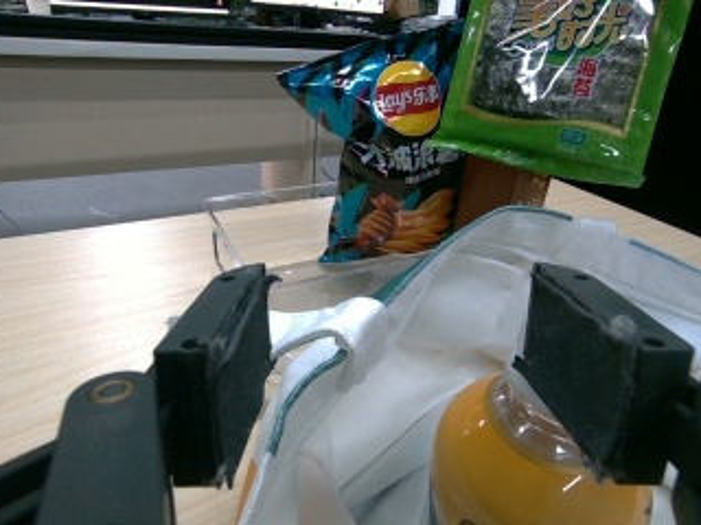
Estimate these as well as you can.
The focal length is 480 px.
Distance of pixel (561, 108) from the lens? 28.2 cm.
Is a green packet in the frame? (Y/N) Y
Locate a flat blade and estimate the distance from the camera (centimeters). This image doesn't seem to have a flat blade in it.
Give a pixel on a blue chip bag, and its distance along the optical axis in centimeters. (395, 141), 36.8 cm
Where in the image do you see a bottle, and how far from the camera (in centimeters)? (522, 460), 12.1 cm
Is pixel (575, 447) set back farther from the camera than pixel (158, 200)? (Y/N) N
